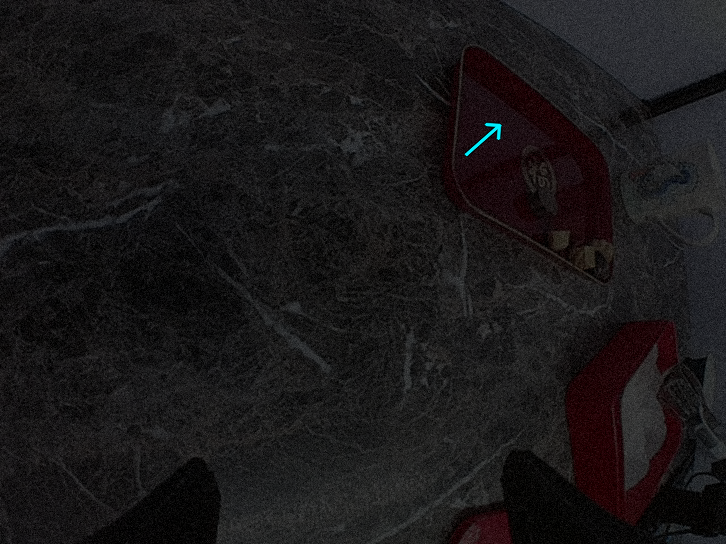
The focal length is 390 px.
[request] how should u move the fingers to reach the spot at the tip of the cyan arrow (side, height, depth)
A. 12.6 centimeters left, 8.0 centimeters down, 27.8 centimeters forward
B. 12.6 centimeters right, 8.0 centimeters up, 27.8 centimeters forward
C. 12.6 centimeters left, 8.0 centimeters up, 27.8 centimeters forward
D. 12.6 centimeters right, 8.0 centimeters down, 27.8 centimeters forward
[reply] B
